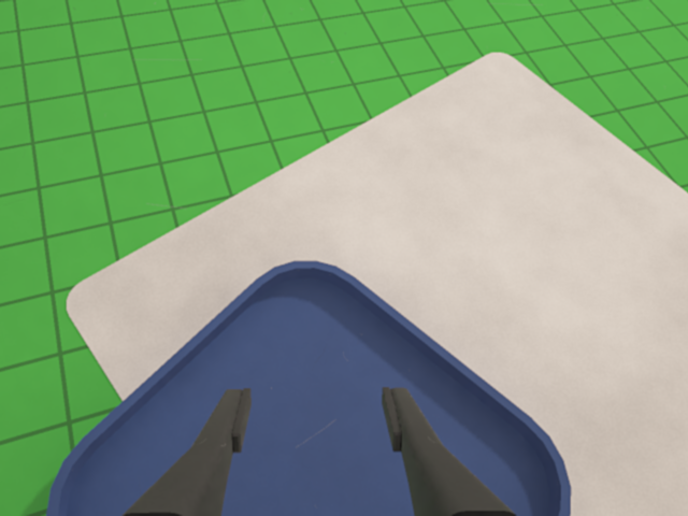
(1) Give me the range from the camera to pixel (x=520, y=28). Measure in centimeters. Answer in a sentence.
Solution: The z-distance from the camera to pixel (x=520, y=28) is 33 centimeters.
(2) How far is the tray near (x=312, y=411) from where the picture was taken? Measure in centimeters. Answer in a sentence.
Solution: The range from the camera to the tray near (x=312, y=411) is 20 centimeters.
(3) How far apart, point to point, are pixel (x=435, y=259) and the tray near (x=312, y=411)? Measure in centimeters. Answer in a sentence.
Solution: distance from pixel (x=435, y=259) to the tray near (x=312, y=411) is roughly 9 centimeters
(4) quick check: pixel (x=464, y=47) or pixel (x=435, y=259) closer to cam? Answer in a sentence.
Solution: Of pixel (x=464, y=47) and pixel (x=435, y=259), the lower depth value goes to pixel (x=435, y=259).
(5) what is distance of pixel (x=83, y=29) to the camera
Measure in centimeters. Answer in a sentence.
Solution: The range from the camera to pixel (x=83, y=29) is 29 centimeters.
(6) Depth to pixel (x=470, y=57), please. Measure in centimeters. Answer in a sentence.
Solution: Pixel (x=470, y=57) sits 31 centimeters from the camera.
(7) From the camera's point of view, is pixel (x=58, y=227) or pixel (x=415, y=77) farther away? Answer in a sentence.
Solution: Of the pair pixel (x=415, y=77) and pixel (x=58, y=227), the one farther out is pixel (x=415, y=77).
